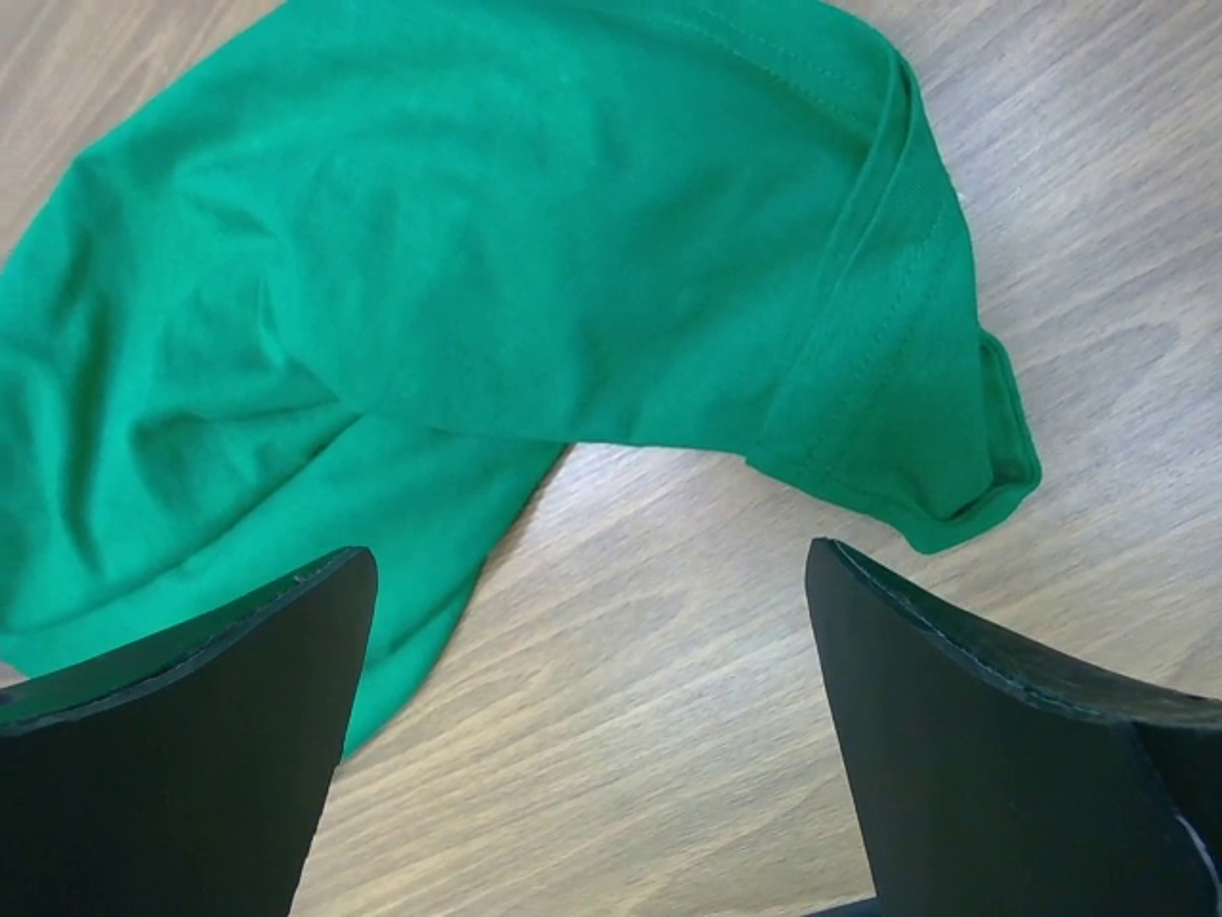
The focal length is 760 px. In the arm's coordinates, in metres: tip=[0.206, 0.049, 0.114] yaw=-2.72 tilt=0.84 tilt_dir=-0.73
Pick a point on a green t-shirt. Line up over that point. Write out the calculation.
Green t-shirt: at (413, 247)
Going straight down, the gripper lands at: (723, 489)
Offset right in the image ≈ -0.072 m
Offset up in the image ≈ 0.071 m
Image right, in the arm's axes = (cos(yaw), sin(yaw)) = (cos(-2.72), sin(-2.72)) = (-0.912, -0.409)
Image up, in the arm's axes = (-sin(yaw), cos(yaw)) = (0.409, -0.912)
Move = offset right × image right + offset up × image up = -0.072 × (-0.912, -0.409) + 0.071 × (0.409, -0.912) = (0.095, -0.035) m
Goal = tip + move = (0.206, 0.049) + (0.095, -0.035) = (0.301, 0.014) m
Length of the move = √(0.095² + (-0.035)²) = 0.101 m
Lined up to begin with (within 0.02 m)? 0.101 ≥ 0.02, so no
